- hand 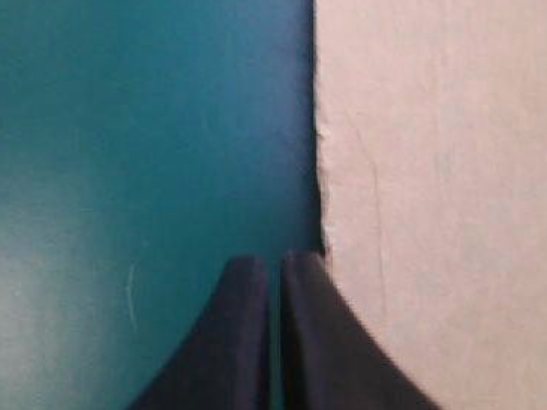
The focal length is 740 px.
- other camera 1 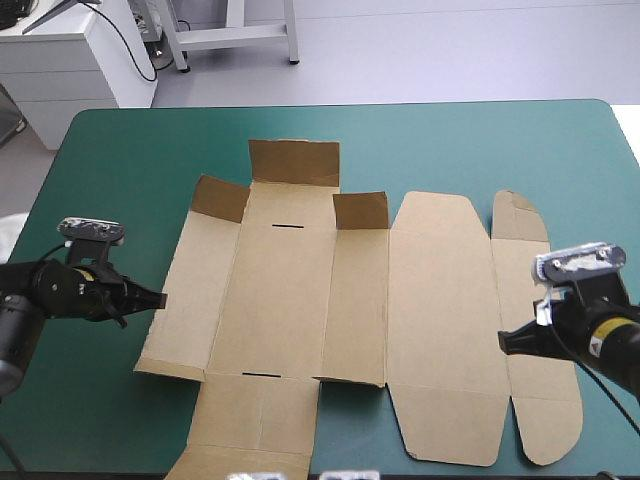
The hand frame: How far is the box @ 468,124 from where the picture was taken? 24.4 centimetres
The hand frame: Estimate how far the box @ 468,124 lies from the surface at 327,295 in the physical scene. 15.8 centimetres
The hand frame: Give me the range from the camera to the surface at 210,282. 24.6 centimetres
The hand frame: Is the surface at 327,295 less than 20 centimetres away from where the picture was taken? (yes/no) yes
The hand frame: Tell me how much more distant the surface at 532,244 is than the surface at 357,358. 15.5 centimetres
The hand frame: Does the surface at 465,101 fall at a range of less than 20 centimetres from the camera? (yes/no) no
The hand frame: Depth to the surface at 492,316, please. 24.3 centimetres
